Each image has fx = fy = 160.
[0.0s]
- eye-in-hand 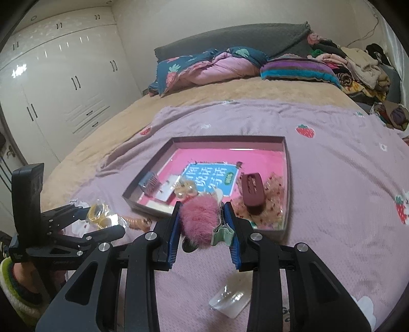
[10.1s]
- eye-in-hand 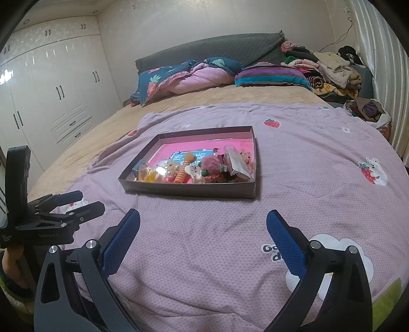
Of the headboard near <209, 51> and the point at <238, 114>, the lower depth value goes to the point at <238, 114>.
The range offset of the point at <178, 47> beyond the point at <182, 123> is 1.119 meters.
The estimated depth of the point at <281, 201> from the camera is 0.240 meters.
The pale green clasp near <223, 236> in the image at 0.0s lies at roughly 0.098 meters from the camera.
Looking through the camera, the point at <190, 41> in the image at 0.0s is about 1.623 meters away.
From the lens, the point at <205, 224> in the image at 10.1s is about 0.242 meters away.
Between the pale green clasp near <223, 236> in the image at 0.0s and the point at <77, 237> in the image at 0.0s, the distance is 0.154 meters.
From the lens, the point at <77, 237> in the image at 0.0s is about 0.117 meters away.
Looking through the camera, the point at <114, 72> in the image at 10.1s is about 2.190 meters away.
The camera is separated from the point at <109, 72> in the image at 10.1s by 2.159 meters.
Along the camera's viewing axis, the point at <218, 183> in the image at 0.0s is 0.307 meters out.
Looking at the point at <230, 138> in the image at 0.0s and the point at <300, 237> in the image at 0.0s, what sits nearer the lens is the point at <300, 237> in the image at 0.0s.
